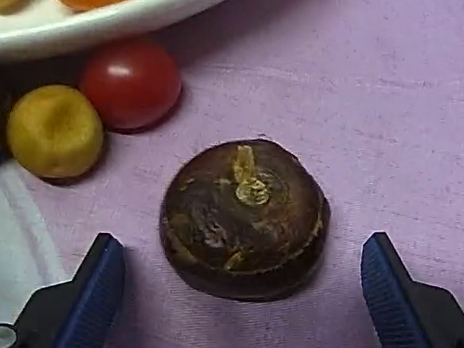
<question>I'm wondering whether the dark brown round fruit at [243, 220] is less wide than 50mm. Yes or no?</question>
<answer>yes</answer>
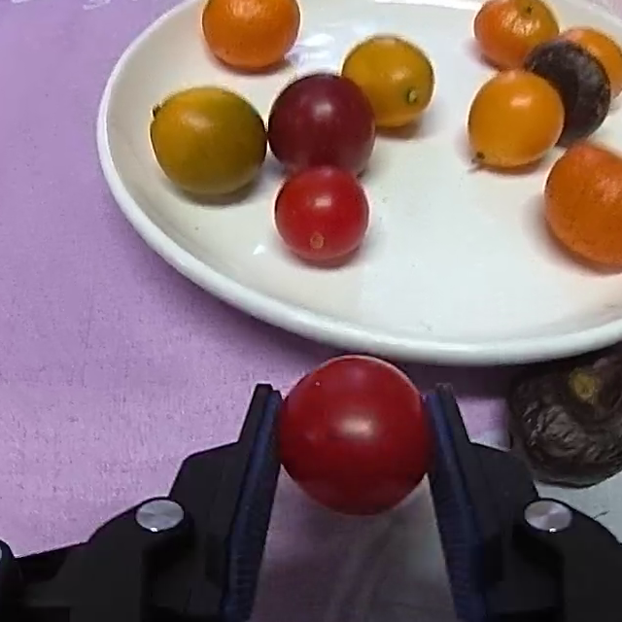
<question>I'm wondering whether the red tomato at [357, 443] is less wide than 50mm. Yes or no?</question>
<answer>yes</answer>
